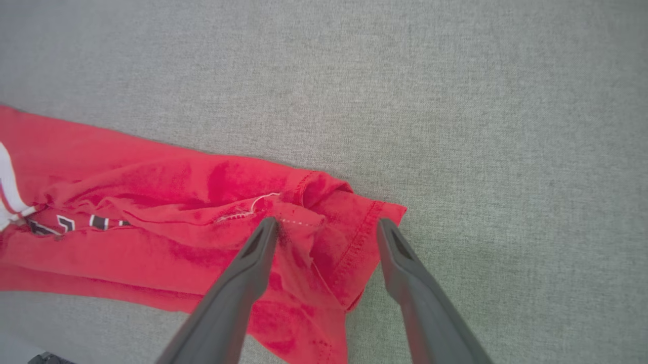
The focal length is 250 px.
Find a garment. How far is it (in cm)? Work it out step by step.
Location: (143, 210)
Edge pixels: (164, 309), (204, 153)
Span in pixels = sqrt((204 - 164)^2 + (309 - 153)^2) = 161 px
Physical span ≈ 10.5 cm
Distance = focal length * physical span / span in pixels = 250 * 10.5 / 161 = 16.3 cm
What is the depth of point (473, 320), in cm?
13.2
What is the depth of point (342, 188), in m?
0.143
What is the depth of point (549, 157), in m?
0.140
